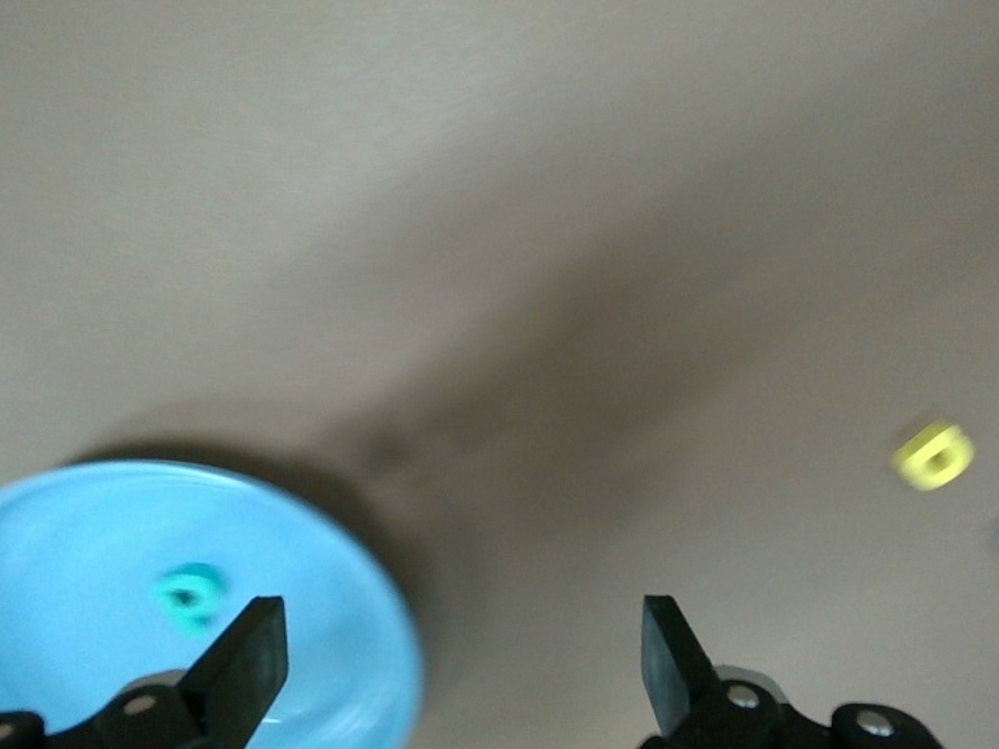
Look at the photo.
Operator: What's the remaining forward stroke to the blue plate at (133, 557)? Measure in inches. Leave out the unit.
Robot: 3.3
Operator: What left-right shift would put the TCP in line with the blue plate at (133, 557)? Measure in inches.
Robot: left: 5.7
